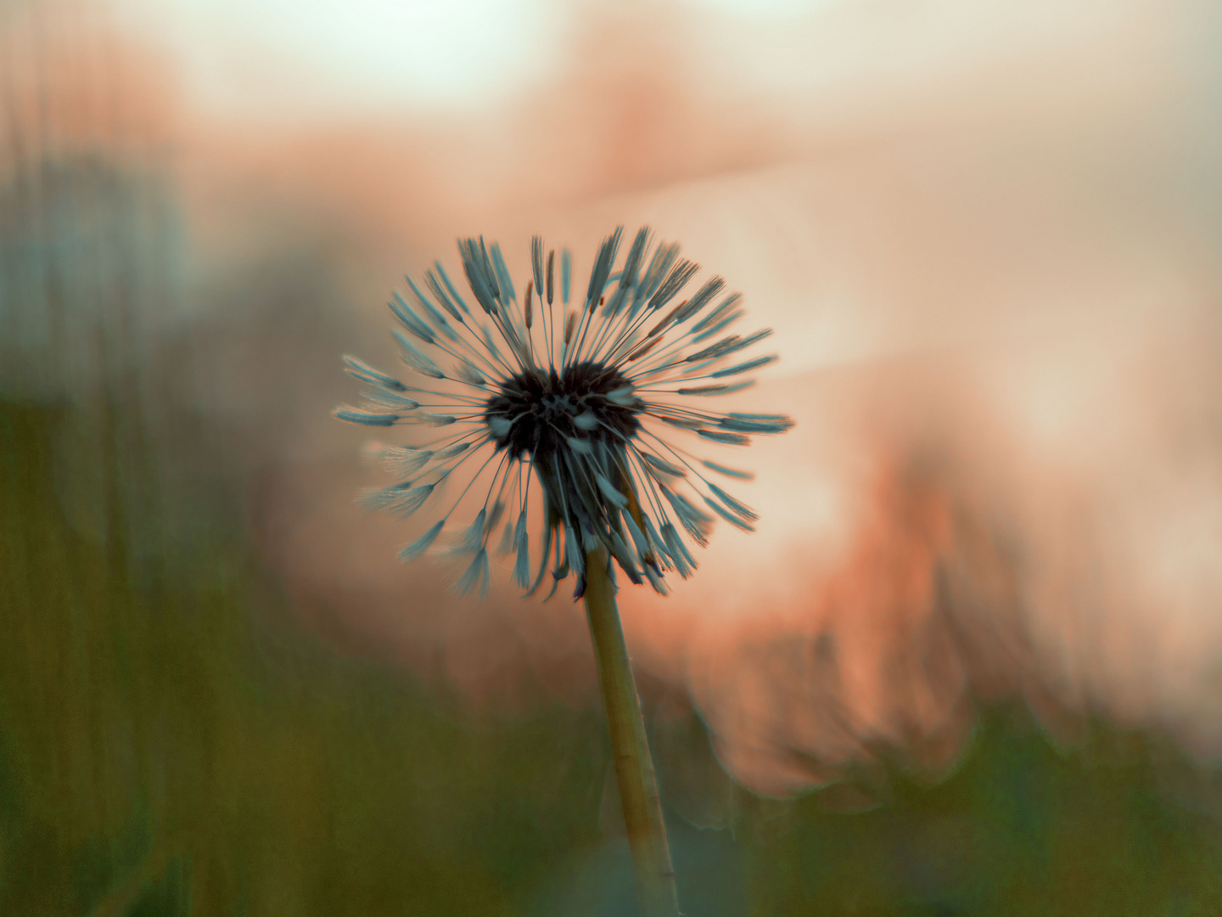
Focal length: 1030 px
Q1. Estimate depth: the dark center of seed head. Use cm. Round it.
A1. 9 centimeters

